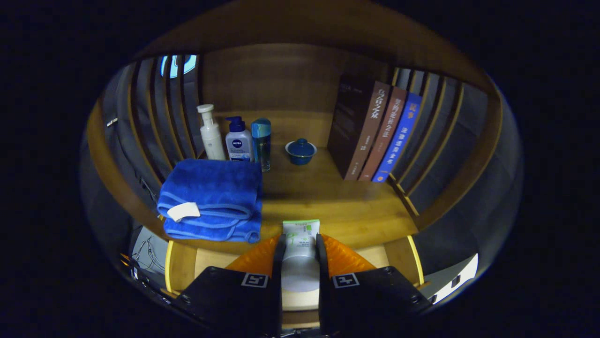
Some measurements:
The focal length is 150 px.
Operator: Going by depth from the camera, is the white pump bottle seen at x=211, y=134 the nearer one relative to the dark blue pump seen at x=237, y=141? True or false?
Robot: true
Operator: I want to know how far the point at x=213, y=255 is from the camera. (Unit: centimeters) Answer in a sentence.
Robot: From where the picture was taken, the point at x=213, y=255 is about 26.6 centimeters away.
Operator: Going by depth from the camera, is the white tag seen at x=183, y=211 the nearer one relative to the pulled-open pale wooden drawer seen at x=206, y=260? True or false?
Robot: true
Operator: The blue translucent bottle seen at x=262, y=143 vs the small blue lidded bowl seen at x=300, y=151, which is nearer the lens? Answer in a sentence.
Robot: From the camera's viewpoint, the closer of the blue translucent bottle seen at x=262, y=143 and the small blue lidded bowl seen at x=300, y=151 is the blue translucent bottle.
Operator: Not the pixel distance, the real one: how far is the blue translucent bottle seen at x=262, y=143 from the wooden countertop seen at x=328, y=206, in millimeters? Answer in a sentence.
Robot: As the crow flies, the blue translucent bottle seen at x=262, y=143 to the wooden countertop seen at x=328, y=206 is 195 millimeters.
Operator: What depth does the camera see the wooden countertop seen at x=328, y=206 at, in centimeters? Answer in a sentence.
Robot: Measured from the camera, the wooden countertop seen at x=328, y=206 is 29.6 centimeters away.
